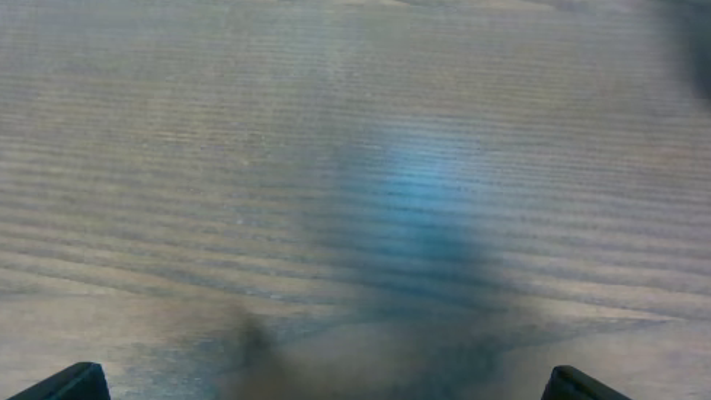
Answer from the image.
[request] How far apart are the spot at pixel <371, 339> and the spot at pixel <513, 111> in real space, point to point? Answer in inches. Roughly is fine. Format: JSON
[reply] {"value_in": 5}
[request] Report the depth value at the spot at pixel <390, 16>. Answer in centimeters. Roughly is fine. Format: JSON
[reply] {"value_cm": 27}
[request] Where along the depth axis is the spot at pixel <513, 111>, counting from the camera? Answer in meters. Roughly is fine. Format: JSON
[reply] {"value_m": 0.24}
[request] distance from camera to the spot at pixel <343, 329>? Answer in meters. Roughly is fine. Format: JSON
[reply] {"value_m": 0.18}
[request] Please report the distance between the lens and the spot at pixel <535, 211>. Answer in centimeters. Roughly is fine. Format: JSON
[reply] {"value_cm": 21}
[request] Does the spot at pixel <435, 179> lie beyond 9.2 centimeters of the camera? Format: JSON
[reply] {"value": true}
